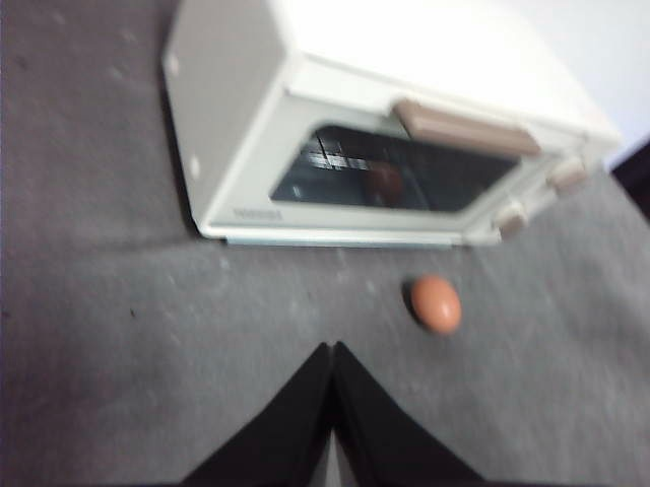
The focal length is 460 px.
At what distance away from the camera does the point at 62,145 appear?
1.233 ft

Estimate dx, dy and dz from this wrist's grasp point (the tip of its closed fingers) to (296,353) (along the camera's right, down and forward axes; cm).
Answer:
(-3.1, 5.9, 24.9)

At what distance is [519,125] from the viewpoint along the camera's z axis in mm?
357

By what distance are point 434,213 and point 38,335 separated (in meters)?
0.344

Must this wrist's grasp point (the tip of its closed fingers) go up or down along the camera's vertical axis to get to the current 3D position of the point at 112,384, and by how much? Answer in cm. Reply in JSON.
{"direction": "down", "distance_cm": 5.9}

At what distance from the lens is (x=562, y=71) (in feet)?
1.503

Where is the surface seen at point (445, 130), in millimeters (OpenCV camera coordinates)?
(72, -73, 296)

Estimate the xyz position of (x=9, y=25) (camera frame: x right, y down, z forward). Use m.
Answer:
(-0.297, -0.201, 0.421)

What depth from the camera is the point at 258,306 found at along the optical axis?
38.0cm

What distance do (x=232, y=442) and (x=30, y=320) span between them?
0.905 ft

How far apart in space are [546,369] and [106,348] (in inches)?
17.64

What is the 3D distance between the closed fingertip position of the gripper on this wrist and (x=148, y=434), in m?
0.221

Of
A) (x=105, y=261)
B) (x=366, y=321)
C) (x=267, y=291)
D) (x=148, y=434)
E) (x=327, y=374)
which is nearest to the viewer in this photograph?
(x=327, y=374)

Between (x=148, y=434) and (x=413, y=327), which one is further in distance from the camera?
(x=413, y=327)

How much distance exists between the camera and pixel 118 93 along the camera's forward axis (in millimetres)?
438

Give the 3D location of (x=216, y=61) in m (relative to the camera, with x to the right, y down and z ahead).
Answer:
(-0.081, -0.128, 0.324)

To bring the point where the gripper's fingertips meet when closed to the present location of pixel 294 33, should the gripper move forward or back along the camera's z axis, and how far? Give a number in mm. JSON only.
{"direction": "forward", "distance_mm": 121}

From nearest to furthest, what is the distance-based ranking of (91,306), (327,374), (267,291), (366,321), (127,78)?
(327,374) → (91,306) → (267,291) → (366,321) → (127,78)

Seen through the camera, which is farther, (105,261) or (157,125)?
(157,125)

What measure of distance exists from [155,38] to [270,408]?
53.3 centimetres

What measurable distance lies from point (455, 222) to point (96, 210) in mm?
339

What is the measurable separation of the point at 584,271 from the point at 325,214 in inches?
19.19

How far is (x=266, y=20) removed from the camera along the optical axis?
26.0cm

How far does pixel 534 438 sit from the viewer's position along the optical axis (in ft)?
1.469

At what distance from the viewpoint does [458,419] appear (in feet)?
1.364

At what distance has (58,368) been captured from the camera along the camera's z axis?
0.285 meters
